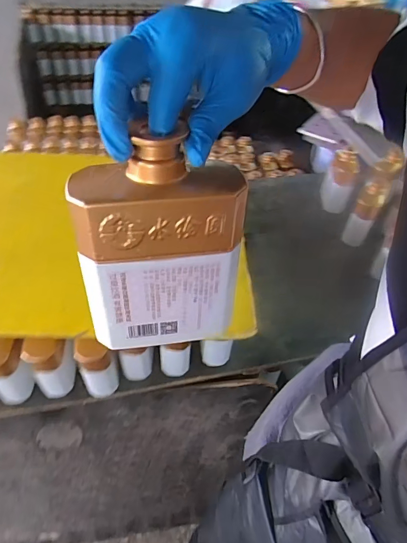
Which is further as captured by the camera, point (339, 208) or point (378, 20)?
point (339, 208)

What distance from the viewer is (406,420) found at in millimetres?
234

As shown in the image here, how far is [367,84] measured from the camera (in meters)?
0.348

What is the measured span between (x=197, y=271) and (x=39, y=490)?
87.6 cm

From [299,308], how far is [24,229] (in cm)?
59.4

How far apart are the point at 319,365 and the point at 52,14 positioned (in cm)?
251.4

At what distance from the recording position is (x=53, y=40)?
223.1 cm

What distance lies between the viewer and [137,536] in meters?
1.090

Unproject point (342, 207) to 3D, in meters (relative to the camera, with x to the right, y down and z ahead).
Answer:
(0.396, -0.182, 1.096)

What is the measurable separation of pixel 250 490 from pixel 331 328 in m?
0.414

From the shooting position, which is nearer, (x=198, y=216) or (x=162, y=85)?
(x=162, y=85)

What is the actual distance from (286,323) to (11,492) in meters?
0.722

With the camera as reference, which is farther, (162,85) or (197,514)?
(197,514)

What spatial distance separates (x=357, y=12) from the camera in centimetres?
33.6

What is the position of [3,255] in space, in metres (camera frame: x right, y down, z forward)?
(-0.354, -0.029, 0.683)

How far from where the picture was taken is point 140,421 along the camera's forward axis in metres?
0.804

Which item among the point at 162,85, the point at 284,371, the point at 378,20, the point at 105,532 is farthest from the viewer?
the point at 105,532

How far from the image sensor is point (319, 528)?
0.376 metres

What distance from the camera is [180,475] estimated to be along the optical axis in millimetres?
967

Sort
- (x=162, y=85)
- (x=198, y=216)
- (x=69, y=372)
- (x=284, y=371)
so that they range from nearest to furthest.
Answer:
(x=162, y=85) < (x=198, y=216) < (x=69, y=372) < (x=284, y=371)

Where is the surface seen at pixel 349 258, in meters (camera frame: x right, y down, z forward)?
(0.370, -0.034, 0.976)

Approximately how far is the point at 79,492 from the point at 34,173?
0.749 meters

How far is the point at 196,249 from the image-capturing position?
0.255 meters
